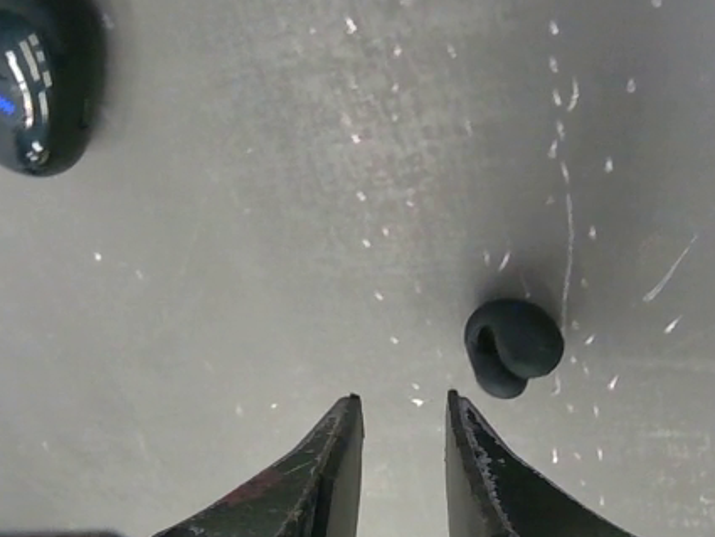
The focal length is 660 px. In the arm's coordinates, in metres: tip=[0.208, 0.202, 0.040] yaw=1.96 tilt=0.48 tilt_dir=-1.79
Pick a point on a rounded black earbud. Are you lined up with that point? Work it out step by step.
Rounded black earbud: at (512, 340)
Spot straight below the gripper: (451, 337)
Error right in the image ≈ 0.018 m
Error up in the image ≈ 0.011 m
Image right, in the arm's axes = (cos(yaw), sin(yaw)) = (cos(1.96), sin(1.96)) = (-0.379, 0.925)
Image up, in the arm's axes = (-sin(yaw), cos(yaw)) = (-0.925, -0.379)
Move = error right * image right + error up * image up = 0.018 * (-0.379, 0.925) + 0.011 * (-0.925, -0.379) = (-0.017, 0.012) m
Target = tip + move = (0.208, 0.202) + (-0.017, 0.012) = (0.191, 0.214) m
Length of the move = sqrt((-0.017)^2 + 0.012^2) = 0.021 m
Lined up (within 0.02 m)? 0.021 >= 0.02, so no
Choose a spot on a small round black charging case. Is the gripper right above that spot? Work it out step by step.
Small round black charging case: at (4, 37)
Spot straight below the gripper: (451, 337)
Error right in the image ≈ -0.098 m
Error up in the image ≈ 0.070 m
Image right, in the arm's axes = (cos(yaw), sin(yaw)) = (cos(1.96), sin(1.96)) = (-0.379, 0.925)
Image up, in the arm's axes = (-sin(yaw), cos(yaw)) = (-0.925, -0.379)
Move = error right * image right + error up * image up = -0.098 * (-0.379, 0.925) + 0.070 * (-0.925, -0.379) = (-0.028, -0.117) m
Target = tip + move = (0.208, 0.202) + (-0.028, -0.117) = (0.180, 0.085) m
Length of the move = sqrt((-0.028)^2 + (-0.117)^2) = 0.120 m
Lined up (within 0.02 m)? 0.120 >= 0.02, so no
